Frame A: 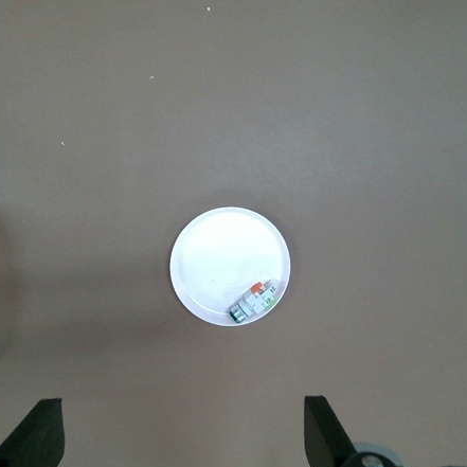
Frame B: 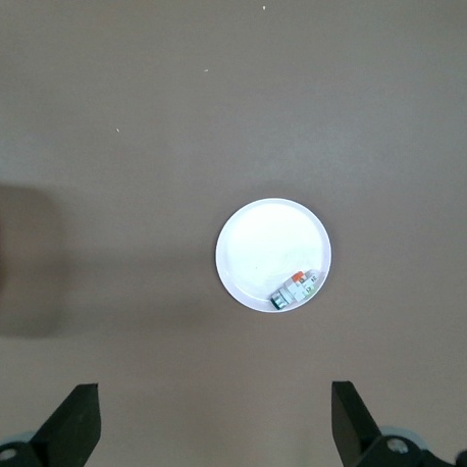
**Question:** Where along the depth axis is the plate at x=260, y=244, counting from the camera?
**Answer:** roughly 63.9 cm

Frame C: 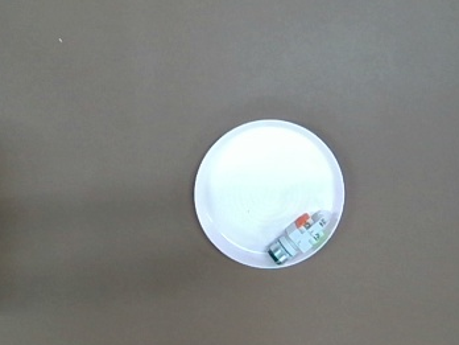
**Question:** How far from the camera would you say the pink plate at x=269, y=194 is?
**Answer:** roughly 63.8 cm

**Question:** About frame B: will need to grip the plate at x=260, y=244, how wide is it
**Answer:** roughly 18.5 cm

